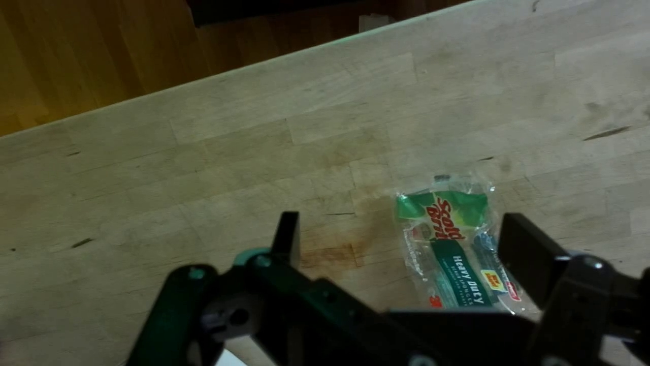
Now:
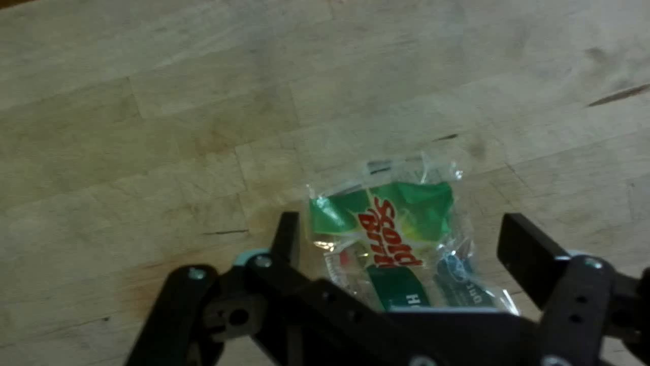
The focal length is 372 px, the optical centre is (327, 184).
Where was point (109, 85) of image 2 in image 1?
[274, 124]
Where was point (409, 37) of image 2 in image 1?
[466, 95]
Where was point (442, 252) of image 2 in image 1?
[478, 231]
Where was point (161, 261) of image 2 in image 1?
[300, 229]
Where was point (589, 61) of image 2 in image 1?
[587, 111]
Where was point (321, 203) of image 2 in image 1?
[403, 199]
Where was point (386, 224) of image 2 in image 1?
[444, 215]
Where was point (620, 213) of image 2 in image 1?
[599, 209]
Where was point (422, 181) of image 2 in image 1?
[469, 192]
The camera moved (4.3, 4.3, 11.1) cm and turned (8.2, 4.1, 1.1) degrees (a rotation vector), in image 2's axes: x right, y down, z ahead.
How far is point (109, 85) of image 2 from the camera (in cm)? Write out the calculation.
Match in image 1: (274, 124)
Lens distortion: small
Without the rotation = (274, 124) rotated by (-8.2, -4.1, -1.1) degrees = (247, 179)
Disparity in x = 247 - 109 = 138 px
Pixels from centre = 247 - 327 = -80 px
Depth = (focal length × move right - pixels from centre × move ahead) / disparity = (372 × 4.3 - (-80) × 11.1) / 138 = (1599.6 - (-888)) / 138 = 2487.6 / 138 = 18.0 cm
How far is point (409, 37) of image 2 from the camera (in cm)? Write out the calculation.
Match in image 1: (466, 95)
Lens distortion: small
Without the rotation = (466, 95) rotated by (-8.2, -4.1, -1.1) degrees = (432, 149)
Disparity in y = 149 - 37 = 112 px
Pixels from centre = 149 - 184 = -35 px
Depth = (focal length × move down - pixels from centre × move ahead) / disparity = (372 × 4.3 - (-35) × 11.1) / 112 = (1599.6 - (-388.5)) / 112 = 1988.1 / 112 = 17.8 cm
